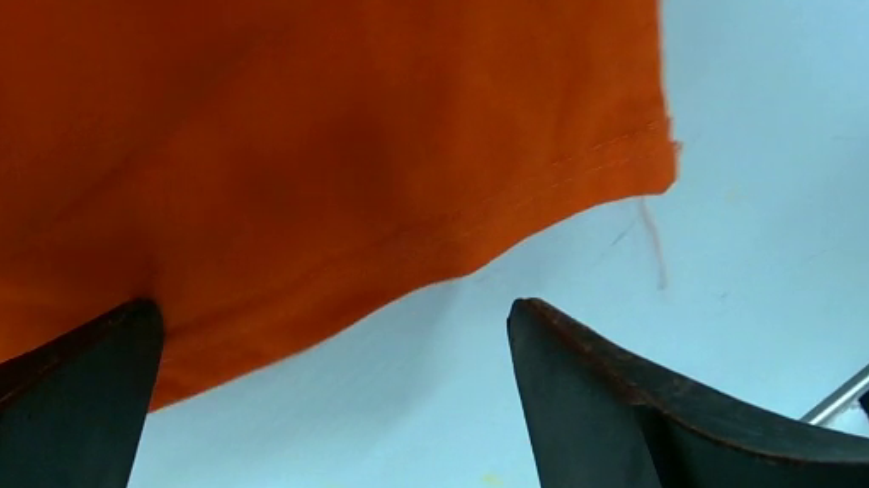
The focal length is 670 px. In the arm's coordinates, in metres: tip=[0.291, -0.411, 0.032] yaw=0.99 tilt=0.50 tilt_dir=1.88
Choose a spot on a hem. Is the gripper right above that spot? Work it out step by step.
Hem: at (397, 267)
Where the gripper would land: (324, 290)
Offset right in the image ≈ 0.018 m
Offset up in the image ≈ 0.001 m
Image right, in the arm's axes = (cos(yaw), sin(yaw)) = (cos(0.99), sin(0.99)) = (0.549, 0.836)
Image up, in the arm's axes = (-sin(yaw), cos(yaw)) = (-0.836, 0.549)
Move = offset right × image right + offset up × image up = 0.018 × (0.549, 0.836) + 0.001 × (-0.836, 0.549) = (0.009, 0.016) m
Target = tip + move = (0.291, -0.411) + (0.009, 0.016) = (0.300, -0.395) m
Length of the move = √(0.009² + 0.016²) = 0.018 m
Lined up (within 0.02 m)? 0.018 < 0.02, so yes
